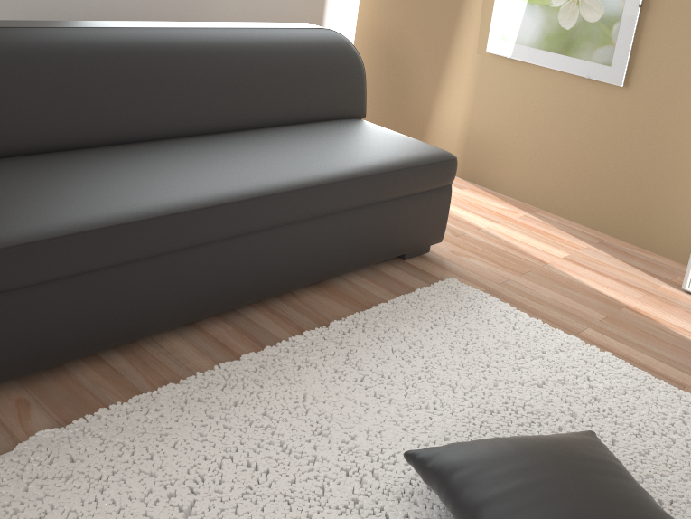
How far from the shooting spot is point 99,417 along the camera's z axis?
215cm

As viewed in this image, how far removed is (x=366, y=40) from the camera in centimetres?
483

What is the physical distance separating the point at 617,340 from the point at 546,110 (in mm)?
1549

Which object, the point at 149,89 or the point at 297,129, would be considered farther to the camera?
the point at 297,129

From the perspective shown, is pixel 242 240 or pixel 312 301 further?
pixel 312 301

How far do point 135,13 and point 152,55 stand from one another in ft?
3.50

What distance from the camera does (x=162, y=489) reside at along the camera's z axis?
6.31ft

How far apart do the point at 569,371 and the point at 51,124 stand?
1864 millimetres

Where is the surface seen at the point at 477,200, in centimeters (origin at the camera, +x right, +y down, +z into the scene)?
(71, -32, 422)

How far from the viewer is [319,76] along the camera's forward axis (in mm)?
3414

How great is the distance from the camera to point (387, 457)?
6.96 ft

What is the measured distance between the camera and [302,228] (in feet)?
9.11

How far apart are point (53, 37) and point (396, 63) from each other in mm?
2464

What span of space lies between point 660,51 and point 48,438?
3.01 meters

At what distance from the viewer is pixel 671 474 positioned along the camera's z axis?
7.22 ft

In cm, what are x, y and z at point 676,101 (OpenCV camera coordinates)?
(154, -73, 357)

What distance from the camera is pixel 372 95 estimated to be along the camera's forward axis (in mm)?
4891

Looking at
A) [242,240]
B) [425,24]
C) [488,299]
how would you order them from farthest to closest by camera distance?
1. [425,24]
2. [488,299]
3. [242,240]

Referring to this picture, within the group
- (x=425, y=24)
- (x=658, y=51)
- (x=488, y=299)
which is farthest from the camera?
(x=425, y=24)

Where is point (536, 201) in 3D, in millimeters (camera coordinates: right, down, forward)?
(1029, -311, 4224)

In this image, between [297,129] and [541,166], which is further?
[541,166]

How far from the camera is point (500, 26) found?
4.11 metres

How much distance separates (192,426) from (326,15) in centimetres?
315
